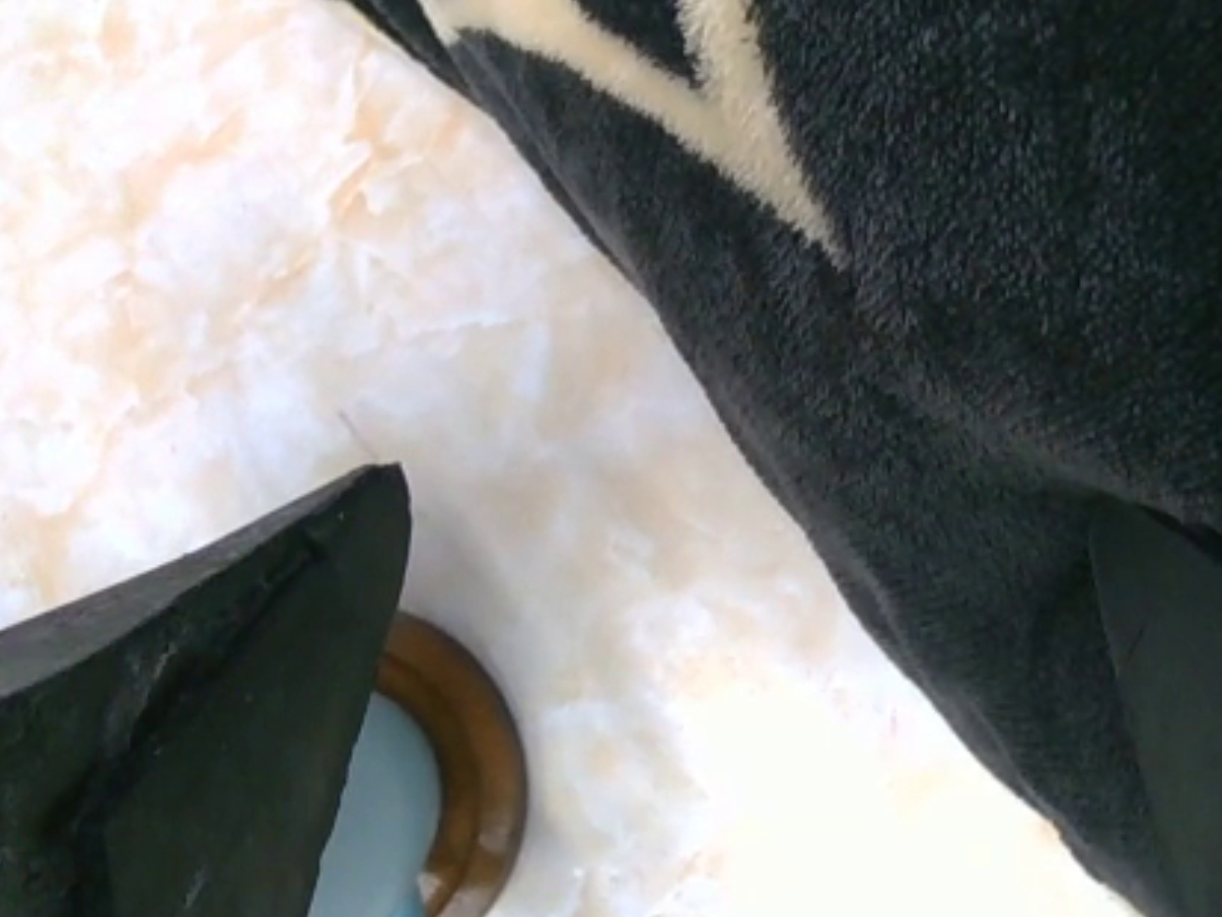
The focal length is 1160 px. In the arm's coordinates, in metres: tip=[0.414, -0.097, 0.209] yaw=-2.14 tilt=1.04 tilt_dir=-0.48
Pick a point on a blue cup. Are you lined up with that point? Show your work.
Blue cup: at (368, 832)
Going straight down, the gripper lands at: (857, 507)
Error right in the picture ≈ -0.114 m
Error up in the picture ≈ -0.080 m
Picture right, in the arm's axes = (cos(yaw), sin(yaw)) = (cos(-2.14), sin(-2.14)) = (-0.539, -0.842)
Picture up, in the arm's axes = (-sin(yaw), cos(yaw)) = (0.842, -0.539)
Move = error right × picture right + error up × picture up = -0.114 × (-0.539, -0.842) + (-0.080) × (0.842, -0.539) = (-0.006, 0.139) m
Goal = tip + move = (0.414, -0.097) + (-0.006, 0.139) = (0.408, 0.042) m
Distance to move = √((-0.006)² + 0.139²) = 0.139 m
Lined up (within 0.02 m)? 0.139 ≥ 0.02, so no
